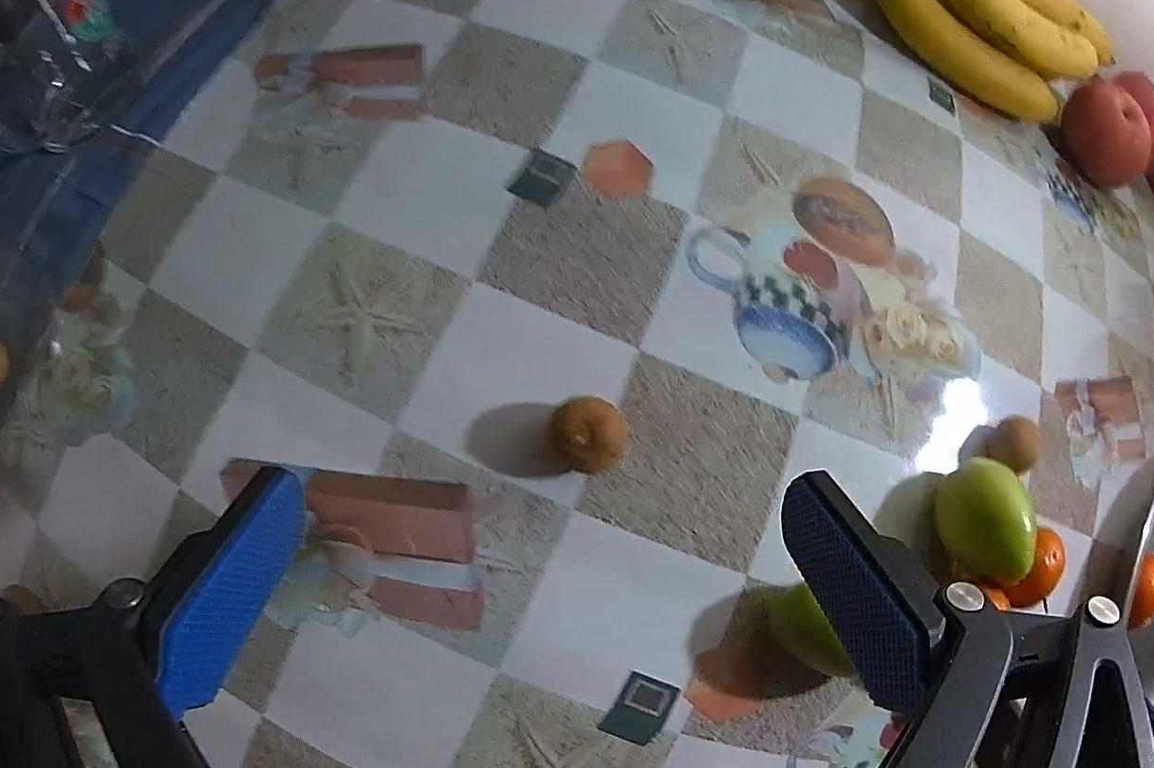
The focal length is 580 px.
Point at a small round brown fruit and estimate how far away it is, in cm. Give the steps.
Position in the image: (588, 435)
Endpoints: (562, 401), (614, 466)
Size in the image = sqrt((614 - 562)^2 + (466 - 401)^2) = 83 px
Actual size: about 2.6 cm
Depth = focal length * actual size / size in the image = 580 * 2.6 / 83 = 18.2 cm
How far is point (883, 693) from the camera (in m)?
0.060
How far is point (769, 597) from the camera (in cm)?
17.4
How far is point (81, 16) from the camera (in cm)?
20.9
